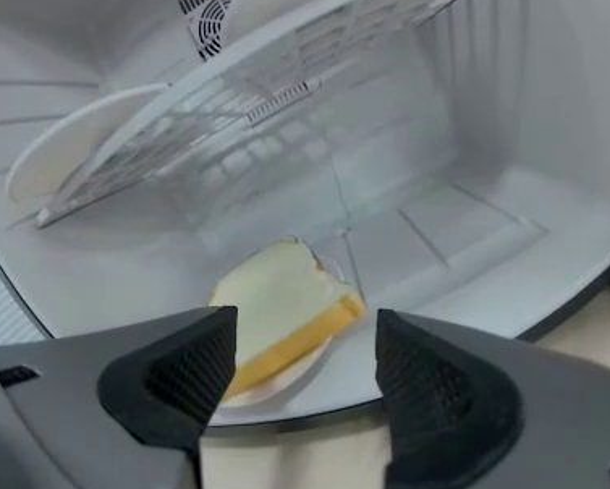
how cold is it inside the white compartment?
Can't tell the temperature from a photo.

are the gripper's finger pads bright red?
No, they're black.

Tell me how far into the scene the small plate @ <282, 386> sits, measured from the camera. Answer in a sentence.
As far as I can tell, the small plate @ <282, 386> is 14.9 centimetres from the camera.

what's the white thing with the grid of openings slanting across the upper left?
a shelf rack

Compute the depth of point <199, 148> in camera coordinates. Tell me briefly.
Point <199, 148> lies at roughly 25.8 centimetres from the camera.

